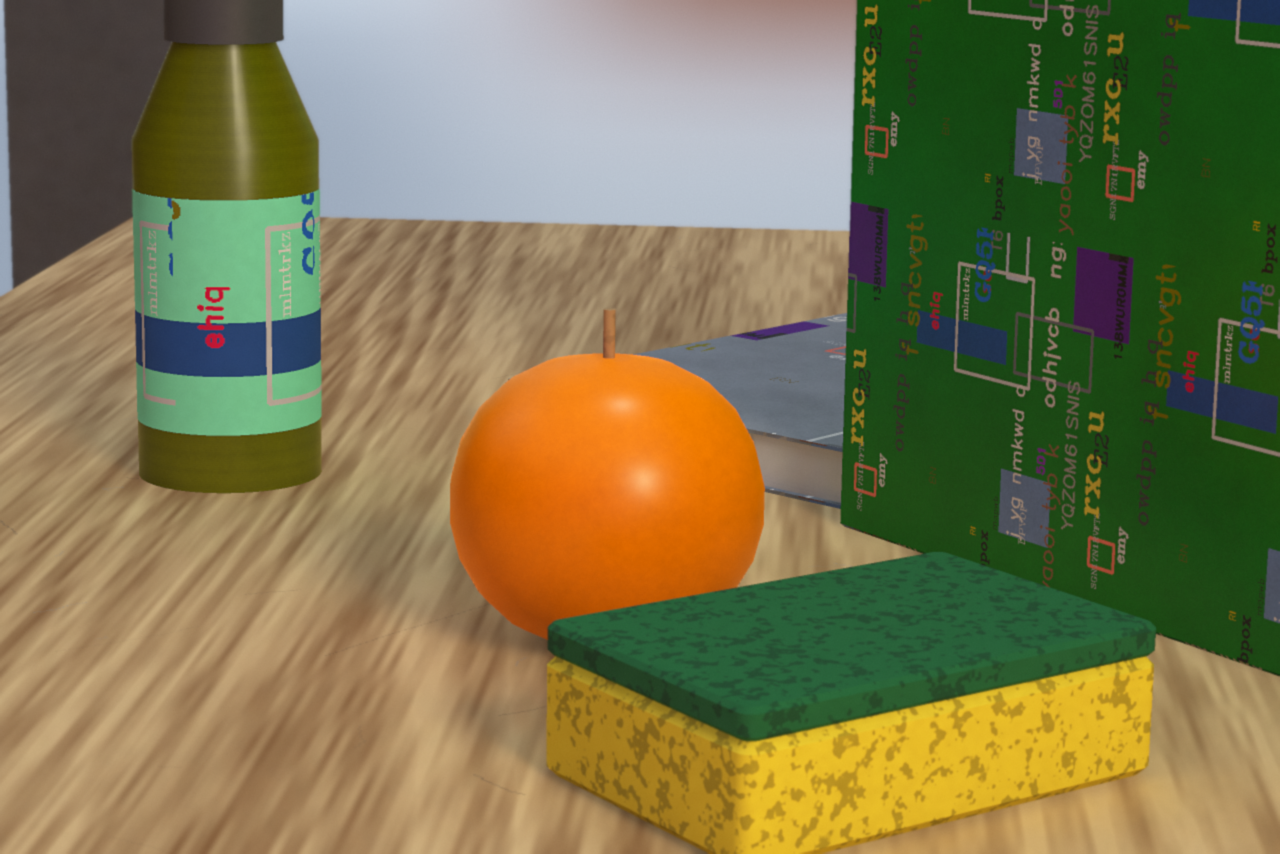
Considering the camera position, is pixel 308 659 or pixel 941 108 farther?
pixel 941 108

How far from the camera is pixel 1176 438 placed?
61.1cm

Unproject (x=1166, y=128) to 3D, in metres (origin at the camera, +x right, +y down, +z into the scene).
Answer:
(0.110, -0.062, 0.603)

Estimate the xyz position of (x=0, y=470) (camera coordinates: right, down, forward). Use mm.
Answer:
(-166, 11, 753)

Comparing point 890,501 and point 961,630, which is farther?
point 890,501

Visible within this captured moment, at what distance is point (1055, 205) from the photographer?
0.63 m

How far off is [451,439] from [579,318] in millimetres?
189

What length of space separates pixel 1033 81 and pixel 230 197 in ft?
0.67

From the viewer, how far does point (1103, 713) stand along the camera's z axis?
0.52 meters

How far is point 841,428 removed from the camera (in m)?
0.75

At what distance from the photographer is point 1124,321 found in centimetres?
62.0

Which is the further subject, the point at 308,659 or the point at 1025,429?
the point at 1025,429

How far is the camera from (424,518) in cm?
71.1

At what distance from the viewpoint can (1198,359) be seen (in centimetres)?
60.3

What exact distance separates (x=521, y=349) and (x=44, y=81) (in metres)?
2.74

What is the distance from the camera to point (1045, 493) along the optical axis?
0.65 m

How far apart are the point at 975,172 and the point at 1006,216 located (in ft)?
0.05

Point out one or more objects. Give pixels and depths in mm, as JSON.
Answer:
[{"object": "bottle", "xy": [226, 258], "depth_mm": 720}]
